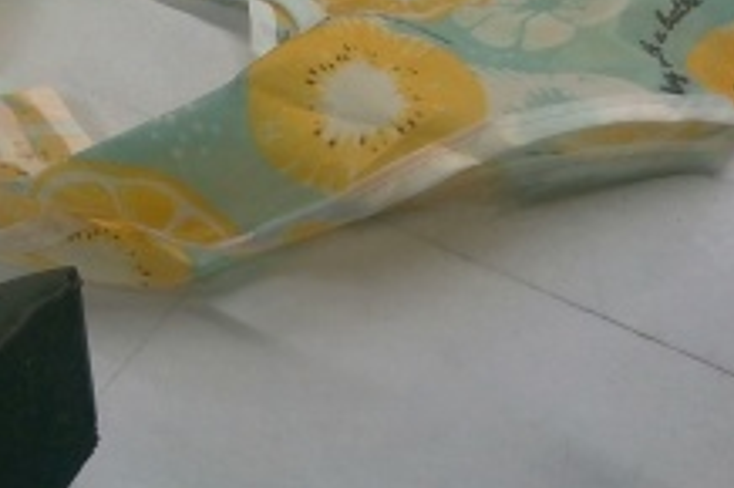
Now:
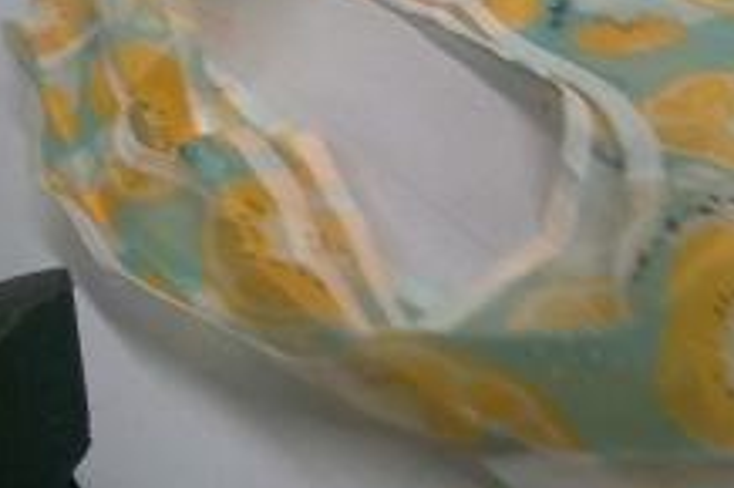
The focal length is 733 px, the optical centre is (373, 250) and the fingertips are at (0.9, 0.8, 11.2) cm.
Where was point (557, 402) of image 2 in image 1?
[190, 184]
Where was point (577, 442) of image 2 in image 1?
[232, 227]
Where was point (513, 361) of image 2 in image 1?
[140, 154]
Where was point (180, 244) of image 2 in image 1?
out of view
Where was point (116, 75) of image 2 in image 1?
out of view
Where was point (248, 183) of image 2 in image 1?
out of view
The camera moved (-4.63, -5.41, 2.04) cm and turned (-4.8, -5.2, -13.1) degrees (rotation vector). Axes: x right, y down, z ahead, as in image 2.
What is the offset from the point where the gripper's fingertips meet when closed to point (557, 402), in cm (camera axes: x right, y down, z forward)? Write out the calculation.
Same point in image 1: (190, 184)
Lens distortion: small
Without the rotation = (190, 184) rotated by (4.8, 5.2, 13.1) degrees = (283, 91)
Parallax in y = 91 - 402 = -311 px
Pixels from centre = 91 - 250 = -159 px
Depth = (focal length * move down - pixels from centre * move ahead) / parallax = (733 * (-5.41) - (-159) * 2.04) / (-311) = (-3965.53 - (-324.36)) / (-311) = -3641.17 / (-311) = 11.7 cm
Right of the camera = (x - centre x) * depth / focal length = (557 - 373) * 11.7 / 733 = 2.9 cm
Down from the camera = (y - centre y) * depth / focal length = (402 - 250) * 11.7 / 733 = 2.4 cm
From the fingertips = (right, down, depth) - fingertips = (2.9, 2.4, 11.7) - (0.9, 0.8, 11.2) = (2.0, 1.6, 0.5) cm
Would closing now pinch that exact spot? maybe
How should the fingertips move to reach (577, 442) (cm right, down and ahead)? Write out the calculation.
Same point in image 1: (232, 227)
Lens distortion: small
Without the rotation = (232, 227) rotated by (4.8, 5.2, 13.1) degrees = (314, 143)
Parallax in y = 143 - 442 = -299 px
Pixels from centre = 143 - 250 = -107 px
Depth = (focal length * move down - pixels from centre * move ahead) / parallax = (733 * (-5.41) - (-107) * 2.04) / (-299) = (-3965.53 - (-218.28)) / (-299) = -3747.25 / (-299) = 12.5 cm
Right of the camera = (x - centre x) * depth / focal length = (577 - 373) * 12.5 / 733 = 3.5 cm
Down from the camera = (y - centre y) * depth / focal length = (442 - 250) * 12.5 / 733 = 3.3 cm
From the fingertips = (right, down, depth) - fingertips = (3.5, 3.3, 12.5) - (0.9, 0.8, 11.2) = (2.6, 2.5, 1.3) cm
Would closing now pinch that exact spot? no
